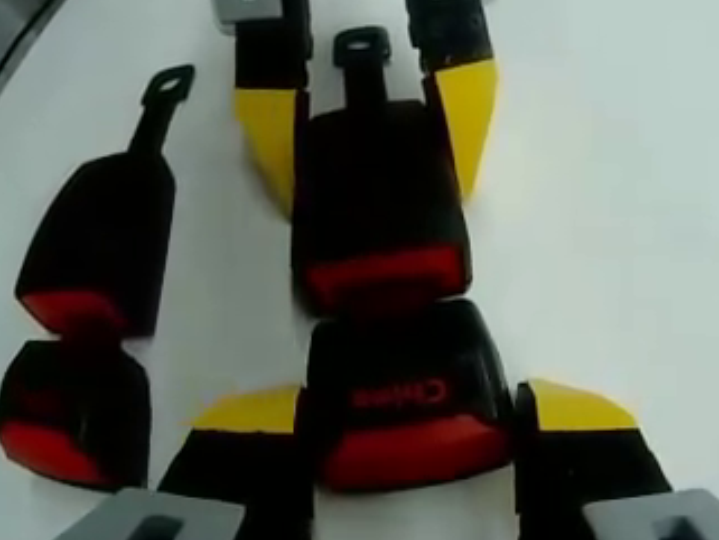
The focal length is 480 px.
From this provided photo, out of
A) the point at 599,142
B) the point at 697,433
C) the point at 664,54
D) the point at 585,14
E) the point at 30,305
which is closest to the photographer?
the point at 697,433

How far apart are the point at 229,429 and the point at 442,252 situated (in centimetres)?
6.9

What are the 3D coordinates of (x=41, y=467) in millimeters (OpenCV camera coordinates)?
(-99, 67, 114)

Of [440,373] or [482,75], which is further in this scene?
[482,75]

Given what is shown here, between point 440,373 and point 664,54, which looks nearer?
point 440,373

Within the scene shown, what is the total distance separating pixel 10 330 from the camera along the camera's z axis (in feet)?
0.537

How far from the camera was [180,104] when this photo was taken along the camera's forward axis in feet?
0.719

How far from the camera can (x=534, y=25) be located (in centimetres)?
21.0

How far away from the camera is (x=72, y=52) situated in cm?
28.6

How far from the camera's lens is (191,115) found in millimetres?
212

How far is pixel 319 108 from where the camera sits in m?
0.199

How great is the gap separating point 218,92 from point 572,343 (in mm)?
195

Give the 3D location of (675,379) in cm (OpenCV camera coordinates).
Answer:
(9.1, 3.7, 11.6)

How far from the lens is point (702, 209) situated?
141mm

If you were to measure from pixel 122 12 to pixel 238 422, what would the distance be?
35.5 centimetres

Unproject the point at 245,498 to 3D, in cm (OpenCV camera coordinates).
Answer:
(-2.0, 3.9, 7.2)

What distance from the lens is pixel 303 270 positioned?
129 mm

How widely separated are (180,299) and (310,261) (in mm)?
62

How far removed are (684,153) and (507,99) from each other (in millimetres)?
80

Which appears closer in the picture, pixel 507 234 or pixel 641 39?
pixel 507 234

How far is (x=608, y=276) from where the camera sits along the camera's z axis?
137mm

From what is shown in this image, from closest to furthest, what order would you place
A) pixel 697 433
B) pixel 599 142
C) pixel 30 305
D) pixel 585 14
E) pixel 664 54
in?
pixel 697 433 → pixel 30 305 → pixel 599 142 → pixel 664 54 → pixel 585 14
